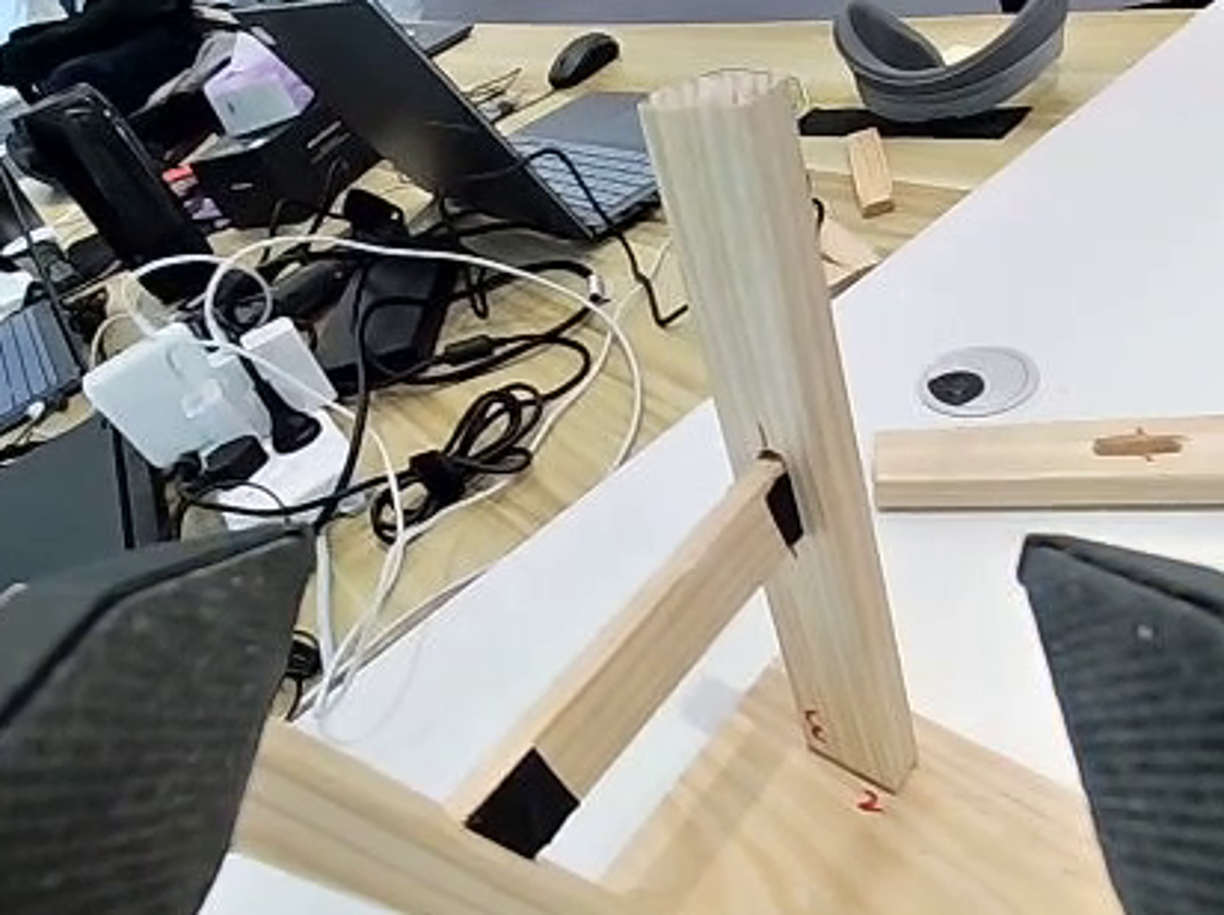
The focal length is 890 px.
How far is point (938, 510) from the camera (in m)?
0.413
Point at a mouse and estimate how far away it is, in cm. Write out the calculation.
Pixel: (591, 48)
Edge pixels: (548, 79), (612, 37)
Apparent size = sqrt((612 - 548)**2 + (79 - 37)**2) = 77 px
Real size ~ 9.8 cm
Distance from the camera = focal length * real size / apparent size = 890 * 9.8 / 77 = 113.3 cm
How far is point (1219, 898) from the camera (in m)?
0.066
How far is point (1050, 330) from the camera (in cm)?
47.8
